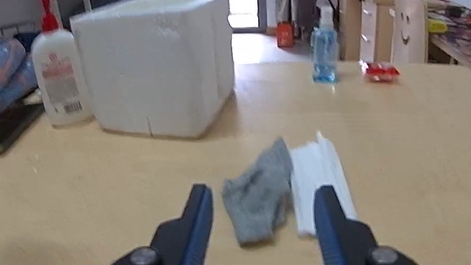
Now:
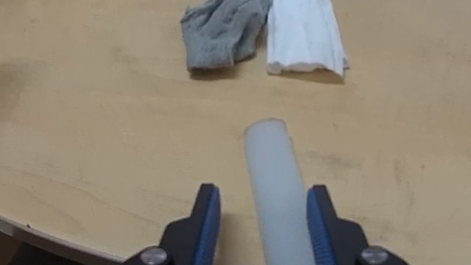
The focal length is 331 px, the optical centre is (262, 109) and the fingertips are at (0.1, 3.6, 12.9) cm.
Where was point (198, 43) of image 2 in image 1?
[242, 220]
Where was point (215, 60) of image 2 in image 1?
[260, 235]
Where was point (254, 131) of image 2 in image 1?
out of view
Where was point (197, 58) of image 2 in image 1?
[245, 234]
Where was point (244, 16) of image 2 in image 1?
[276, 195]
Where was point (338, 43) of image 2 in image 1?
[350, 205]
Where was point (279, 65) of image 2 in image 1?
[307, 232]
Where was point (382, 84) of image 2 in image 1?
[387, 234]
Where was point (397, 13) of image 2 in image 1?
[396, 154]
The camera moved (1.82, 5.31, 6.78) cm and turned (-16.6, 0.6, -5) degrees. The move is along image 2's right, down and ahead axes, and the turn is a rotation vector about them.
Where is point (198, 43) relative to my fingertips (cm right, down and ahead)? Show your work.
Same point in image 1: (242, 220)
Lens distortion: too large to triangulate
Depth ≈ 21.1 cm
Right of the camera ≈ -4.2 cm
Down from the camera ≈ -4.3 cm
Offset = (right, down, depth) - fingertips = (-4.2, -4.3, 21.1) - (0.1, 3.6, 12.9) = (-4.3, -7.9, 8.2) cm
Between the fingers? no
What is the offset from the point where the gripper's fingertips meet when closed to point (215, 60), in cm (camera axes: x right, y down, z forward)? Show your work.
Same point in image 1: (260, 235)
Lens distortion: too large to triangulate
Depth ≈ 19.6 cm
Right of the camera = (x - centre x) × depth / focal length = (215 - 262) × 19.6 / 331 = -2.8 cm
Down from the camera = (y - centre y) × depth / focal length = (60 - 109) × 19.6 / 331 = -2.9 cm
Offset = (right, down, depth) - fingertips = (-2.8, -2.9, 19.6) - (0.1, 3.6, 12.9) = (-2.9, -6.5, 6.7) cm
Between the fingers? no
